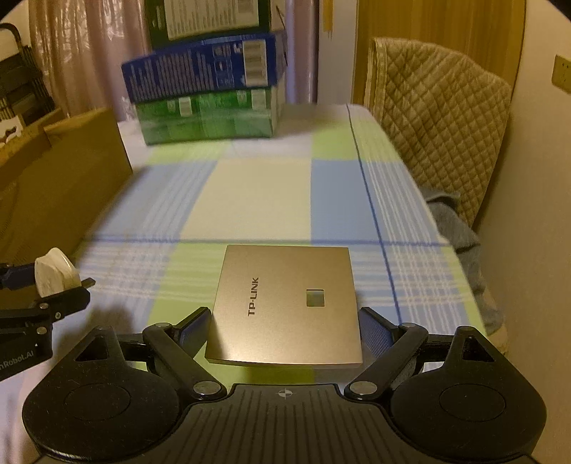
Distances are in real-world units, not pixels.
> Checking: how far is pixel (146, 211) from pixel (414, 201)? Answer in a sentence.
A straight line from pixel (146, 211) to pixel (414, 201) would be 354 millimeters long.
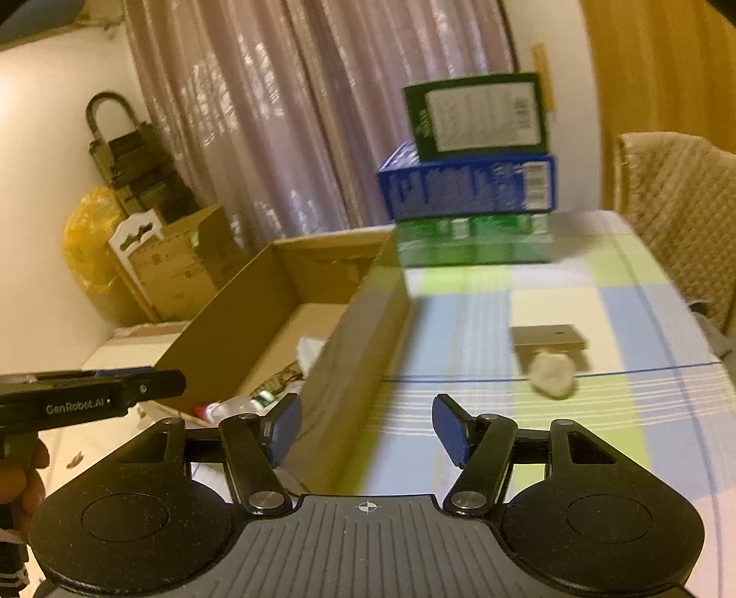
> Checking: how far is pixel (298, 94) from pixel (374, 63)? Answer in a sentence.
A straight line from pixel (298, 94) to pixel (374, 63) would be 372 millimeters long.
